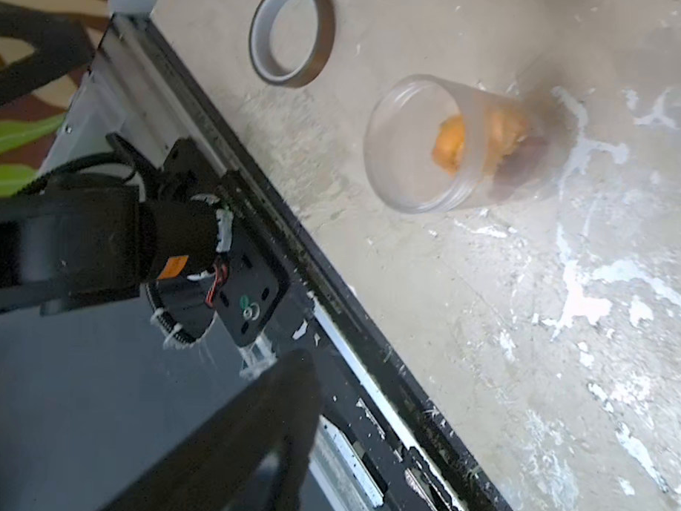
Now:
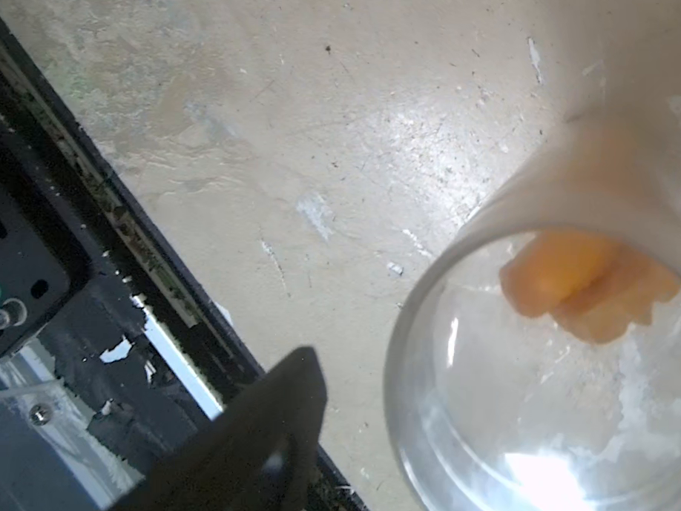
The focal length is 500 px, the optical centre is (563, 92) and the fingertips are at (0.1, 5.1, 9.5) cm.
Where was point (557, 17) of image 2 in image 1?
[490, 67]
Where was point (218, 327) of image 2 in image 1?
[350, 303]
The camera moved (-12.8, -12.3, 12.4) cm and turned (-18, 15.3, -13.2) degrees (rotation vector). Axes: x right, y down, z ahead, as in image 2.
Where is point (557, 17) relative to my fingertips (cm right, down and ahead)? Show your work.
In image 1: (490, 67)
Lens distortion: small
With the camera's turn undone = (490, 67) rotated by (18, -15.3, 13.2) degrees = (362, -144)
Disparity in x = 362 - 557 = -195 px
Pixels from centre = 362 - 563 = -201 px
Depth = (focal length · move right - pixels from centre · move ahead) / disparity = (500 · (-12.8) - (-201) · 12.4) / (-195) = (-6400 - (-2492.4)) / (-195) = -3907.6 / (-195) = 20.0 cm
Right of the camera ≈ -0.2 cm
Down from the camera ≈ -2.8 cm
Offset = (right, down, depth) - fingertips = (-0.2, -2.8, 20.0) - (0.1, 5.1, 9.5) = (-0.3, -7.9, 10.5) cm
Between the fingers? no
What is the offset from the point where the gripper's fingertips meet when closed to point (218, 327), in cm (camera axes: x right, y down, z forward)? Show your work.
In image 1: (350, 303)
Lens distortion: small
With the camera's turn undone = (350, 303) rotated by (18, -15.3, 13.2) degrees = (159, 81)
Disparity in y = 81 - 327 = -246 px
Pixels from centre = 81 - 92 = -11 px
Depth = (focal length · move down - pixels from centre · move ahead) / disparity = (500 · (-12.3) - (-11) · 12.4) / (-246) = (-6150 - (-136.4)) / (-246) = -6013.6 / (-246) = 24.4 cm
Right of the camera ≈ -16.9 cm
Down from the camera ≈ 10.7 cm
Offset = (right, down, depth) - fingertips = (-16.9, 10.7, 24.4) - (0.1, 5.1, 9.5) = (-17.0, 5.6, 14.9) cm
Between the fingers? no
